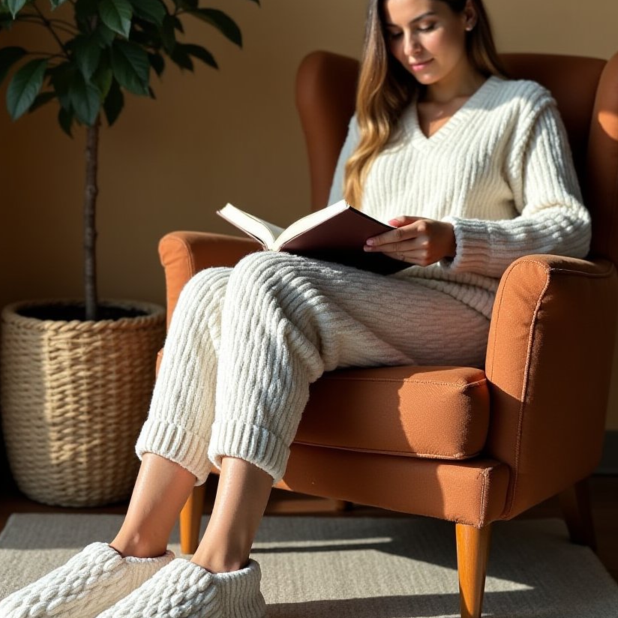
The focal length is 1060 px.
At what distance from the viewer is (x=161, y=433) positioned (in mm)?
1579

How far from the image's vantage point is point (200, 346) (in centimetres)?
162

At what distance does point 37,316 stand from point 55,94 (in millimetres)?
502

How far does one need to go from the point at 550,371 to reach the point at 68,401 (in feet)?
3.37

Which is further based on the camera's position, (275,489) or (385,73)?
(275,489)

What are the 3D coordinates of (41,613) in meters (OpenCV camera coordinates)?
(-0.37, 0.42, 1.47)

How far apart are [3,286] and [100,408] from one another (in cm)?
57

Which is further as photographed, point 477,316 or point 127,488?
point 127,488

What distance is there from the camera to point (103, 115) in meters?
2.49

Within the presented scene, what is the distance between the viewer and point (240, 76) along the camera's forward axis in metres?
2.56

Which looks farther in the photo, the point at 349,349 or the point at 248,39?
the point at 248,39

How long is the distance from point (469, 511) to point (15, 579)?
765 millimetres

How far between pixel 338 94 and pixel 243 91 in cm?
39

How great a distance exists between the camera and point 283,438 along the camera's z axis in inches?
60.7

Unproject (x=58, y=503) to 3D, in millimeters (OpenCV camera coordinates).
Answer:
(-528, 411, 2231)

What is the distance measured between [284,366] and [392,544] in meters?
0.65

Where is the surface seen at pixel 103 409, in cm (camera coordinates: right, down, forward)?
(-43, 21, 220)

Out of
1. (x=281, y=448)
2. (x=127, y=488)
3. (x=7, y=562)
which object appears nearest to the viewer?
(x=281, y=448)

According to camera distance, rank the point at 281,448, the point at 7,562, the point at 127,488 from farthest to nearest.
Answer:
the point at 127,488 > the point at 7,562 > the point at 281,448

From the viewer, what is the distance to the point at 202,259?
1920mm

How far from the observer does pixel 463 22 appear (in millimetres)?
1998

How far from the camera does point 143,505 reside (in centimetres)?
157

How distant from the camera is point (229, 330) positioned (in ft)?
5.12
